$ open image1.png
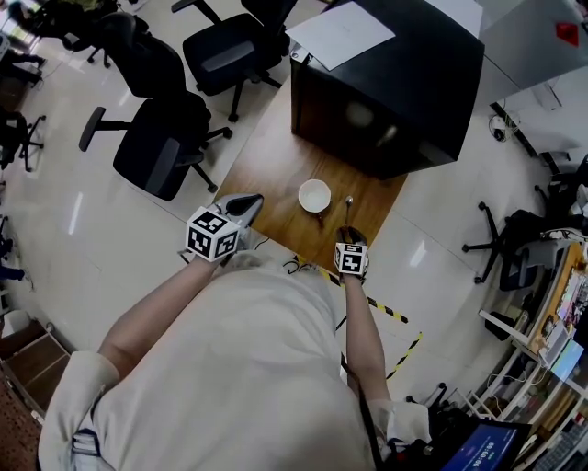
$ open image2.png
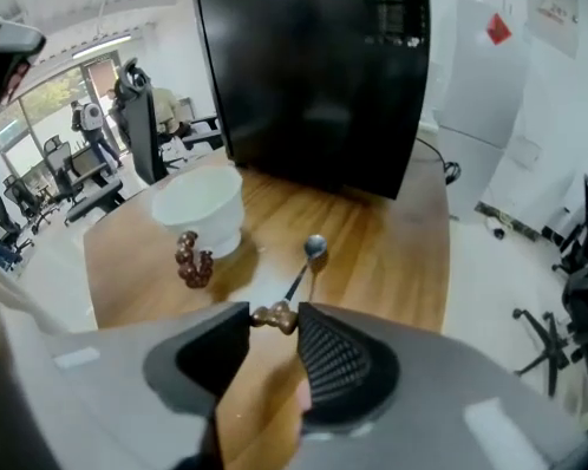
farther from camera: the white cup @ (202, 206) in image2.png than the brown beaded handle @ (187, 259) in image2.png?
Yes.
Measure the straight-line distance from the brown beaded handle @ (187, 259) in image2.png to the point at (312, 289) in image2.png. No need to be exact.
12 centimetres.
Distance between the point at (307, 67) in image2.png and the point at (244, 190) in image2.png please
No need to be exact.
22 centimetres.
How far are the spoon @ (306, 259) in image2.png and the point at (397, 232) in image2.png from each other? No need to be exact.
13 centimetres.
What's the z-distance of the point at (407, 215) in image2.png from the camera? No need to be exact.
25 centimetres.
